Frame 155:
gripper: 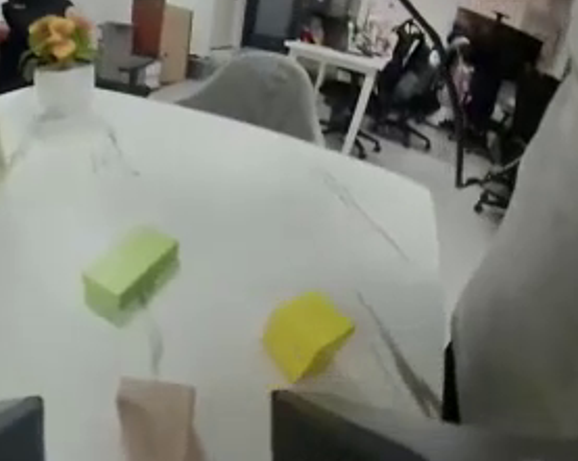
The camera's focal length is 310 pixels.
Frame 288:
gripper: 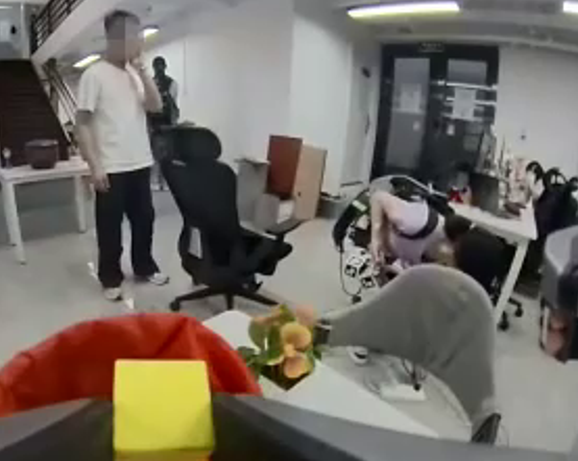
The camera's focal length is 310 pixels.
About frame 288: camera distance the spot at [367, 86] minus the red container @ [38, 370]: 4894 millimetres.
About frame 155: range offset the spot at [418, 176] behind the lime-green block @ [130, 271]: 2668 millimetres.
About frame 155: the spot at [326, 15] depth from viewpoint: 2043 millimetres.
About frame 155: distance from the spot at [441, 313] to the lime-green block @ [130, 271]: 227 millimetres.
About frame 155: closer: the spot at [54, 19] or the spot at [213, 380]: The spot at [213, 380].
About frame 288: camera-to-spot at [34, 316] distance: 1403 millimetres.
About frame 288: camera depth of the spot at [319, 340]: 889 millimetres.
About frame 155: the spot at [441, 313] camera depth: 247 millimetres.
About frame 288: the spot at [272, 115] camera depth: 3718 millimetres.
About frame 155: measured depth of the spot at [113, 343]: 140 millimetres.
